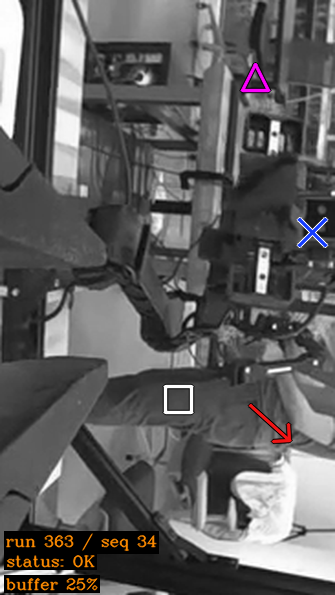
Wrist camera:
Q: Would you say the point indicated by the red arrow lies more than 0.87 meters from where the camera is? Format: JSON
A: {"value": true}
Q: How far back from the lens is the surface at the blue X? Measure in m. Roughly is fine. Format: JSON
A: {"value_m": 0.5}
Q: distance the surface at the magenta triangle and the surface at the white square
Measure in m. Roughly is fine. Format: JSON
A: {"value_m": 2.6}
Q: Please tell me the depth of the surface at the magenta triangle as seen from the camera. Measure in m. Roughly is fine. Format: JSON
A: {"value_m": 3.9}
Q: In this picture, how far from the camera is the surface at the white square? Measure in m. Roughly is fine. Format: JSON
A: {"value_m": 2.2}
